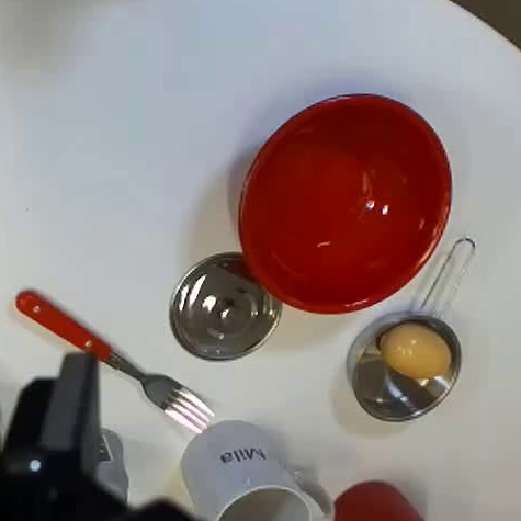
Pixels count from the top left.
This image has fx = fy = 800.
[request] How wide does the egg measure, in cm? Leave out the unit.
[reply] 5.6
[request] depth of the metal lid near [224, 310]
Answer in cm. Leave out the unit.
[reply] 64.0
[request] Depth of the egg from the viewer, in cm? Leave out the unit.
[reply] 66.1
